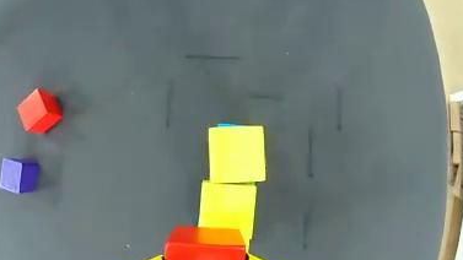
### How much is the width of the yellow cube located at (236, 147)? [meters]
Around 0.030 meters across.

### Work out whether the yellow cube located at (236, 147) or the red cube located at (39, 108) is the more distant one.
The red cube is deeper.

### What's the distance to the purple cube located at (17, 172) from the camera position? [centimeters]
Looks like 19.4 centimeters.

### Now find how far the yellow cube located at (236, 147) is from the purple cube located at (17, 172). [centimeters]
~20.4 centimeters

